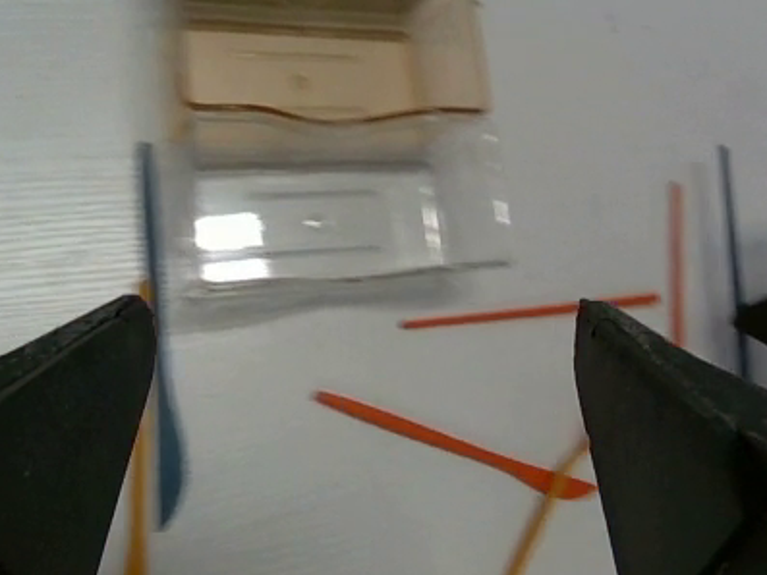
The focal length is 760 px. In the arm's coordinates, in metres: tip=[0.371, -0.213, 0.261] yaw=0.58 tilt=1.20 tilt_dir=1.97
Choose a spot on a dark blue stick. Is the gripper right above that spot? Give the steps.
Dark blue stick: at (172, 473)
Going straight down, the gripper lands at: (169, 390)
Error right in the image ~ 0.004 m
Error up in the image ~ -0.039 m
Image right, in the arm's axes = (cos(yaw), sin(yaw)) = (cos(0.58), sin(0.58)) = (0.836, 0.548)
Image up, in the arm's axes = (-sin(yaw), cos(yaw)) = (-0.548, 0.836)
Move = error right * image right + error up * image up = 0.004 * (0.836, 0.548) + (-0.039) * (-0.548, 0.836) = (0.025, -0.030) m
Target = tip + move = (0.371, -0.213) + (0.025, -0.030) = (0.396, -0.243) m
Length of the move = sqrt(0.025**2 + (-0.030)**2) = 0.039 m
Lined up (within 0.02 m)? 0.039 >= 0.02, so no
